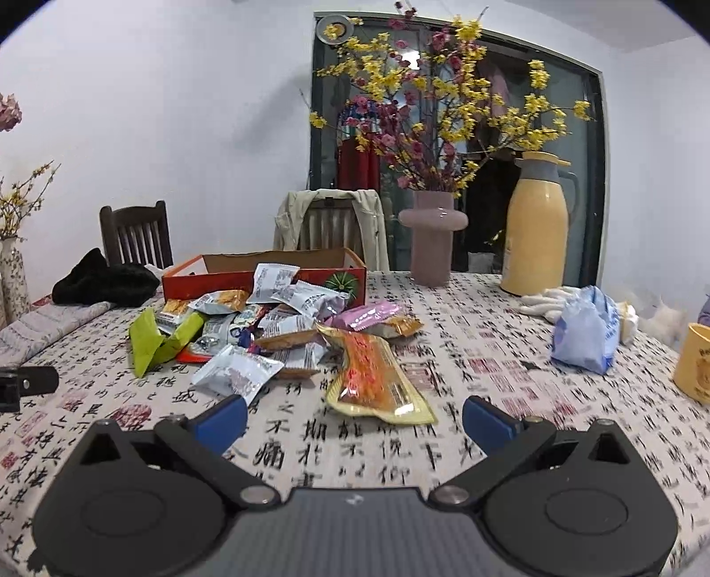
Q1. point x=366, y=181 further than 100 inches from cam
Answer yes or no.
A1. no

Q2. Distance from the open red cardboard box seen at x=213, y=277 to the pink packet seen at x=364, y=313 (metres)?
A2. About 0.243 metres, straight-line.

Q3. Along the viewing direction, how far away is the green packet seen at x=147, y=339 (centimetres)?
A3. The depth is 32.4 centimetres.

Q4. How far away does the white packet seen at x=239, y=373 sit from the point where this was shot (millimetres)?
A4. It's roughly 281 millimetres from the lens.

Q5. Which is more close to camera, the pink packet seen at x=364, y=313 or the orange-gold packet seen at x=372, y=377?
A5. Pretty sure it's the orange-gold packet.

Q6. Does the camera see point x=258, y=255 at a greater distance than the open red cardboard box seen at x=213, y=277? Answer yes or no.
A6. yes

